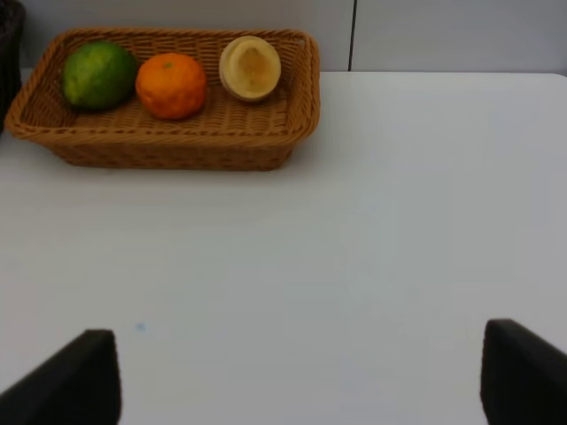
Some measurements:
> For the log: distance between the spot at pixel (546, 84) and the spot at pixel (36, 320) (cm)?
About 66.7 cm
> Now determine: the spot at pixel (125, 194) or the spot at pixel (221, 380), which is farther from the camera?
The spot at pixel (125, 194)
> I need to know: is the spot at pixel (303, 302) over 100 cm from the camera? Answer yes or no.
No
